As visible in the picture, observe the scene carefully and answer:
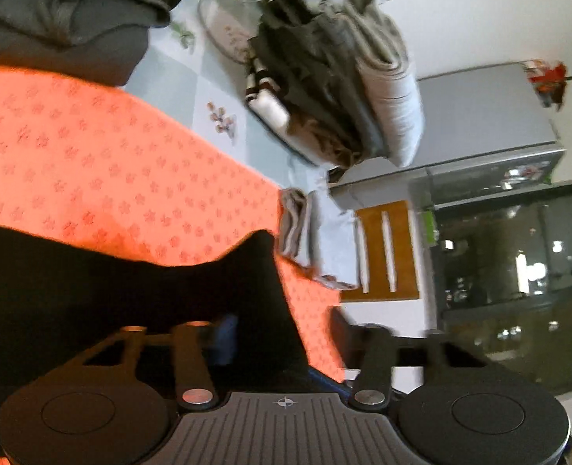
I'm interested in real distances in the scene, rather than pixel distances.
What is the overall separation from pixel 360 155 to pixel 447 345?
0.512 metres

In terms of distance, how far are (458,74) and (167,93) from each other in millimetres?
1476

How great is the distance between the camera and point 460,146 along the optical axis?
44.20 inches

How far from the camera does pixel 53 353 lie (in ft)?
0.450

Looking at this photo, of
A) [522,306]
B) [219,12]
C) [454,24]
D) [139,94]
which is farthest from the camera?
[522,306]

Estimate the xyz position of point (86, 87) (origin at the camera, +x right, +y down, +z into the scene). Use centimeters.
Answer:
(-17.2, -12.7, 18.6)

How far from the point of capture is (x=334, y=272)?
47.4 centimetres

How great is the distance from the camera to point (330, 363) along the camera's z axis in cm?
51.7

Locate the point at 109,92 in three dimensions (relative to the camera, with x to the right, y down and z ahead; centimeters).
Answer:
(-16.2, -13.0, 21.0)

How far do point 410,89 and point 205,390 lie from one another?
419 mm

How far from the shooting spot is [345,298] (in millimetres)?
1178

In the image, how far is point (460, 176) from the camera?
4.184 feet

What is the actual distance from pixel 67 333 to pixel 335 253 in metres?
0.422

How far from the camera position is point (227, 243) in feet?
1.095

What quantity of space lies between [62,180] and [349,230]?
50.5cm

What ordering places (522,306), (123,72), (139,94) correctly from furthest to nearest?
(522,306) > (139,94) > (123,72)

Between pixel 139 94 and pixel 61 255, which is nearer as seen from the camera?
pixel 61 255

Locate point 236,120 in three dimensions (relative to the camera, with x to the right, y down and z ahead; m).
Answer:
(-0.071, -0.161, 0.395)

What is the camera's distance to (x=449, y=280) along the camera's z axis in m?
1.758

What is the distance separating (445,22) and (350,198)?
97.1 centimetres

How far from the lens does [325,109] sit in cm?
42.2

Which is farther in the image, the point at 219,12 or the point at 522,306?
the point at 522,306

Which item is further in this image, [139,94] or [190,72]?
[190,72]
